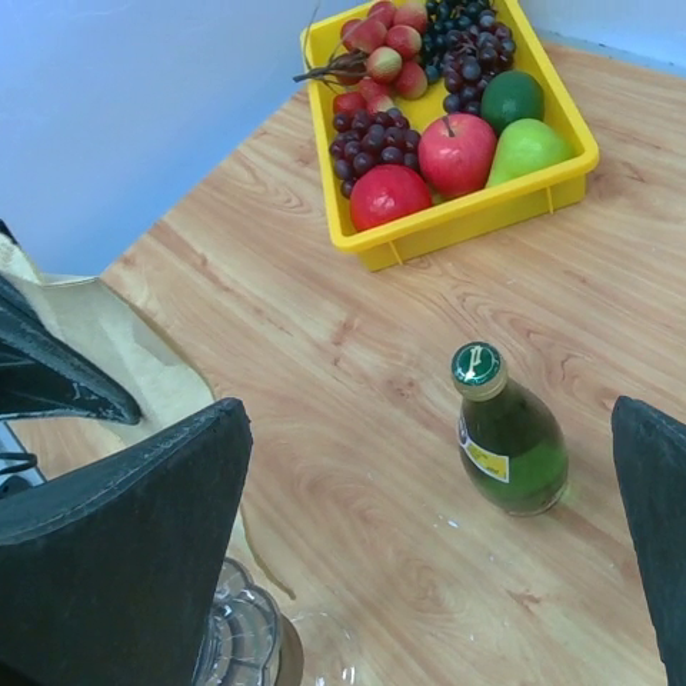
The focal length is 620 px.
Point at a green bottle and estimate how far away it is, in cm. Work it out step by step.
Pixel: (510, 436)
Endpoints: (460, 457), (542, 403)
Apparent size = sqrt((542 - 460)^2 + (457 - 403)^2) = 98 px
Physical size: about 5.9 cm
Depth = focal length * physical size / apparent size = 620 * 5.9 / 98 = 37.3 cm
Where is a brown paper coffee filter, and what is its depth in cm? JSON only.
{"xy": [86, 315], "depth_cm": 15.5}
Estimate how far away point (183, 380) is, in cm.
16.5
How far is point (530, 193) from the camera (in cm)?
54.5
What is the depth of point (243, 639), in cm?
27.7
